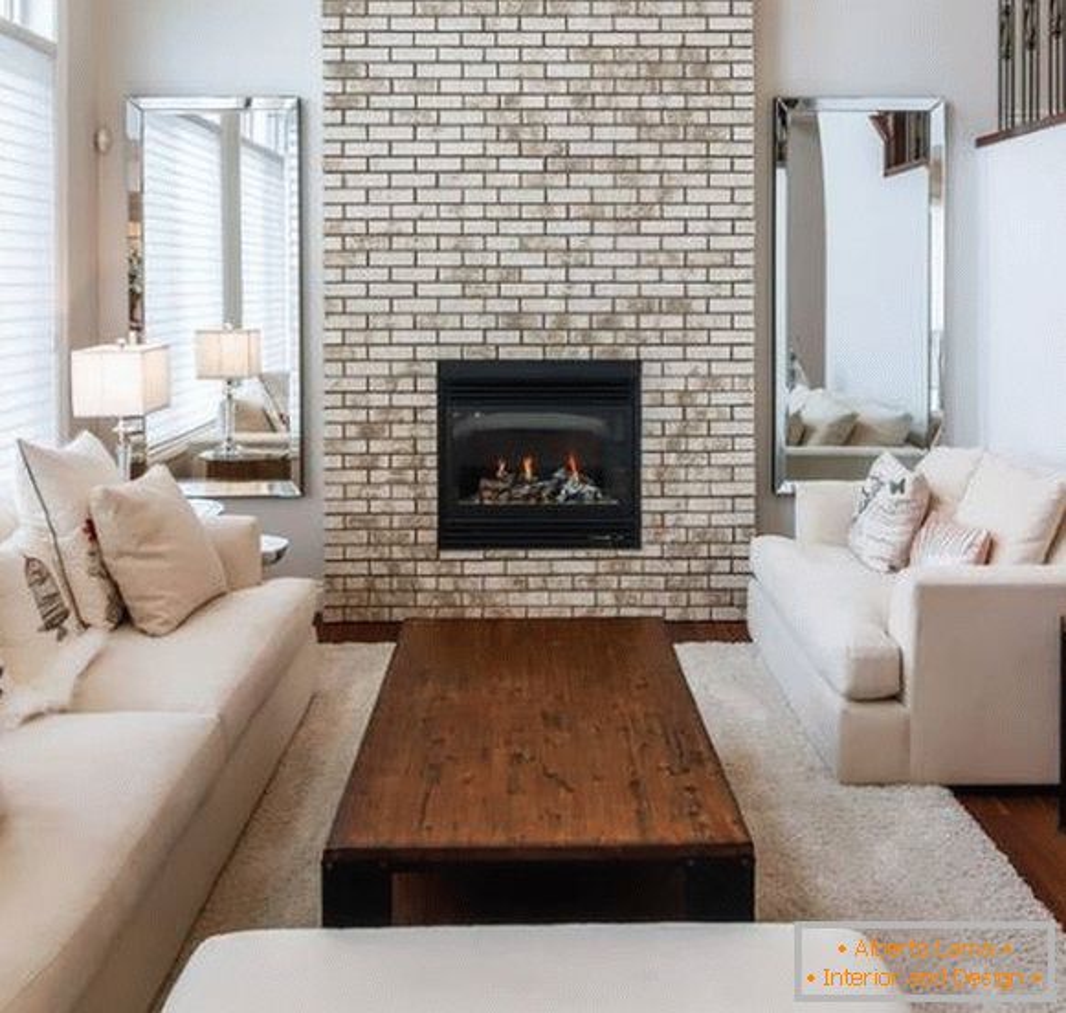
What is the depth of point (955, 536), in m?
4.521
